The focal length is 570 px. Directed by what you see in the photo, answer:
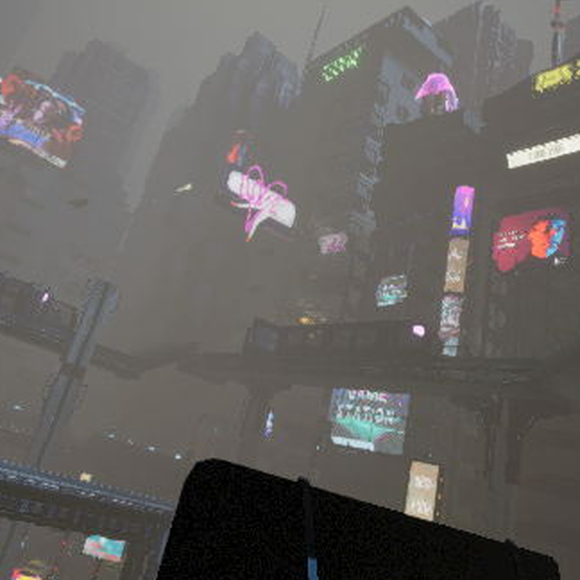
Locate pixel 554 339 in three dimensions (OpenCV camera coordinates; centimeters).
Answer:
(1958, 310, 4533)

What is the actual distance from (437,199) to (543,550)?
1280 inches

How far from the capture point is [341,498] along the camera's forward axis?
820 centimetres

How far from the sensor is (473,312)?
57.9 meters

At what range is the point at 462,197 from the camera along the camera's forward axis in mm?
57883

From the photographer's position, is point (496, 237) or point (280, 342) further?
point (280, 342)

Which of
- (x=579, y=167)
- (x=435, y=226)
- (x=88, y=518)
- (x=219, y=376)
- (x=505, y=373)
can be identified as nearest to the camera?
(x=88, y=518)

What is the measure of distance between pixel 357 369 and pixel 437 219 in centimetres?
2338

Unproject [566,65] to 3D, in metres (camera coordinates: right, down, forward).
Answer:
(26.13, -21.53, 52.58)

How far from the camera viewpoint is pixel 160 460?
62.6 m

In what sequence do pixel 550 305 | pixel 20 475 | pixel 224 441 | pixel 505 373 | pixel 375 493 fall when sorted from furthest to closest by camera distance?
pixel 224 441 > pixel 375 493 > pixel 550 305 > pixel 505 373 > pixel 20 475

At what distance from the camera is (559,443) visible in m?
44.6

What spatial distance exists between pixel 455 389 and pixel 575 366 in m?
8.94

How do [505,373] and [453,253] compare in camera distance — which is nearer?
[505,373]

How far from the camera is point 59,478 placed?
3123cm

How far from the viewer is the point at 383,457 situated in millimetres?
53627

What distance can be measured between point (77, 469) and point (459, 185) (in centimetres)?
5705

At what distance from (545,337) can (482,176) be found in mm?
19128

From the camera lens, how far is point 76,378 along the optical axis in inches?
2087

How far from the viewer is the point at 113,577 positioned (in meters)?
59.9

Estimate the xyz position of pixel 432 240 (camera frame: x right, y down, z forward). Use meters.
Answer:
(14.71, -5.68, 60.63)

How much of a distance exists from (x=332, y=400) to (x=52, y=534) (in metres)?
39.3

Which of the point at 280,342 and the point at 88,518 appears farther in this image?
the point at 280,342
